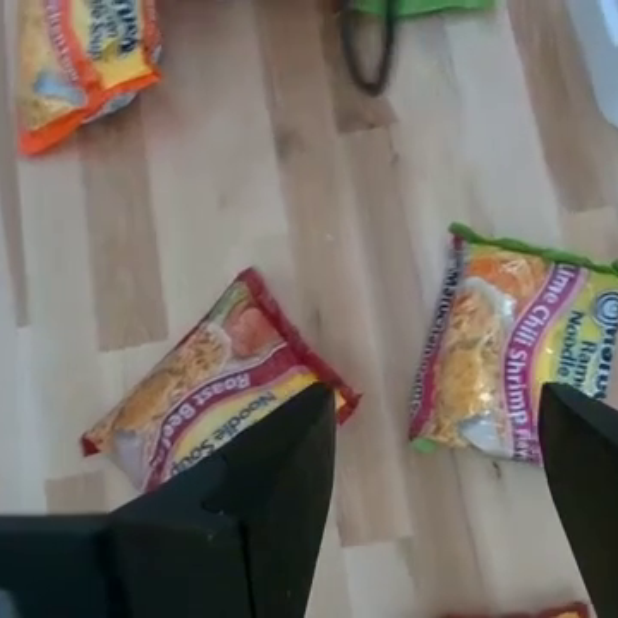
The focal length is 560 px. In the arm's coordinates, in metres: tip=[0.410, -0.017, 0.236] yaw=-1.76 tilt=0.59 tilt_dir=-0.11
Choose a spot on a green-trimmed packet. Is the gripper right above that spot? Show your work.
Green-trimmed packet: pixel (510, 345)
Spot straight below the gripper: (428, 429)
Offset right in the image ≈ 0.047 m
Offset up in the image ≈ 0.047 m
Image right, in the arm's axes = (cos(yaw), sin(yaw)) = (cos(-1.76), sin(-1.76)) = (-0.188, -0.982)
Image up, in the arm's axes = (-sin(yaw), cos(yaw)) = (0.982, -0.188)
Move = offset right * image right + offset up * image up = 0.047 * (-0.188, -0.982) + 0.047 * (0.982, -0.188) = (0.037, -0.055) m
New position = tip + move = (0.410, -0.017) + (0.037, -0.055) = (0.447, -0.072) m
Distance to move = sqrt(0.037^2 + (-0.055)^2) = 0.066 m
Lined up (within 0.02 m)? 0.066 >= 0.02, so no
